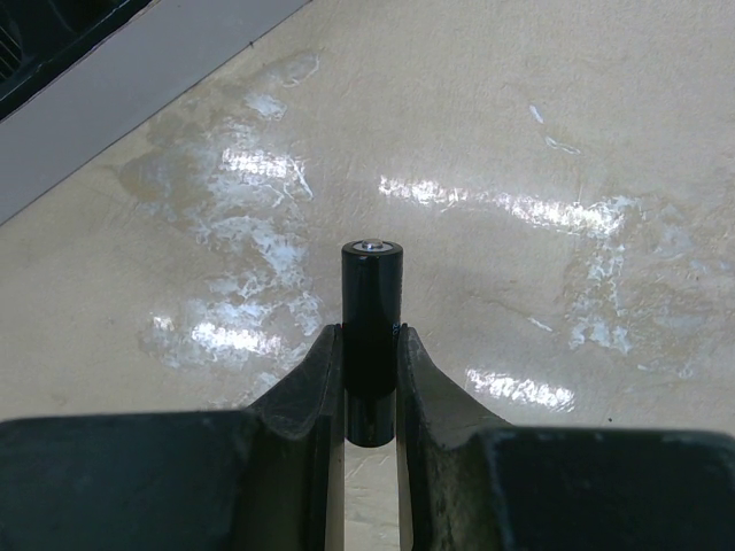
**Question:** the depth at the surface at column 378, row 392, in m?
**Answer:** 0.138 m

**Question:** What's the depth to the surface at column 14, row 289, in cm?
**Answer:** 23.5 cm

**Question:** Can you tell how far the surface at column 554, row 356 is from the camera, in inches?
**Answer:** 8.7 in

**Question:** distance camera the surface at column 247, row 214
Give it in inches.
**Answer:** 8.8 in

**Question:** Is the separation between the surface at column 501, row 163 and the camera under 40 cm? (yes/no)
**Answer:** yes

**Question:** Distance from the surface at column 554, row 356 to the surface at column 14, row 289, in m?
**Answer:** 0.280 m

